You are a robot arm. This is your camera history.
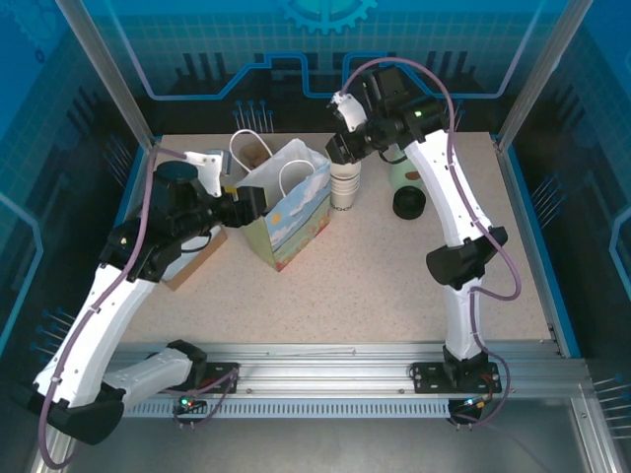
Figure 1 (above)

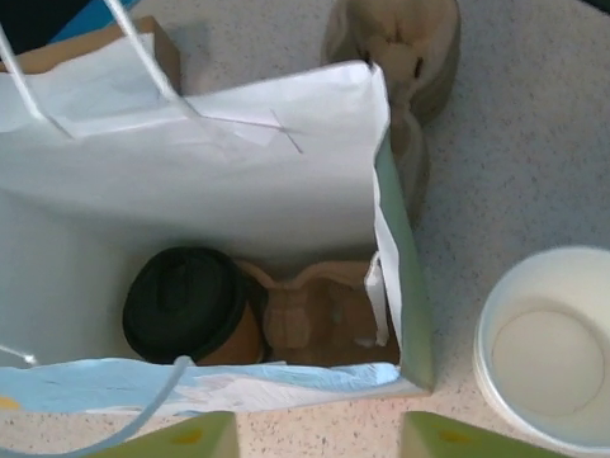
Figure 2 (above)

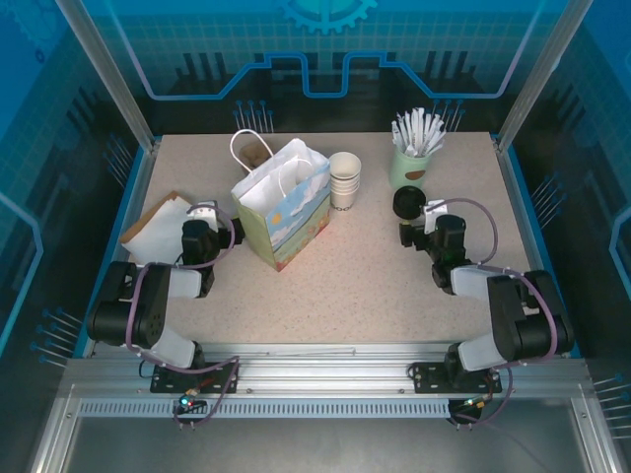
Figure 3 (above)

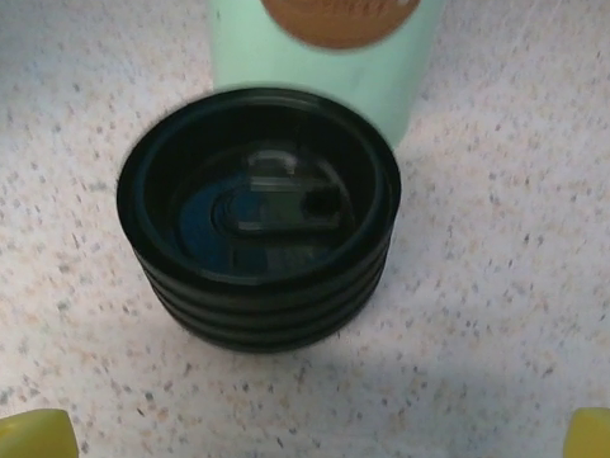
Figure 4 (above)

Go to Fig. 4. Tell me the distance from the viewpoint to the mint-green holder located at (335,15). 18.0 centimetres.
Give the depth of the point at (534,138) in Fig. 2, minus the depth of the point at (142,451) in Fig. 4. 27.4 centimetres.
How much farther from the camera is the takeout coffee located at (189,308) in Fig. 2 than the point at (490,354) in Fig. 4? 13.7 centimetres.
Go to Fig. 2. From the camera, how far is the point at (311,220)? 32.3 centimetres.
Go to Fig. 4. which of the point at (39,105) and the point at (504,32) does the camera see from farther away The point at (504,32).
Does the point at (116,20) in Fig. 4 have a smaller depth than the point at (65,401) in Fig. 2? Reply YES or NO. NO.
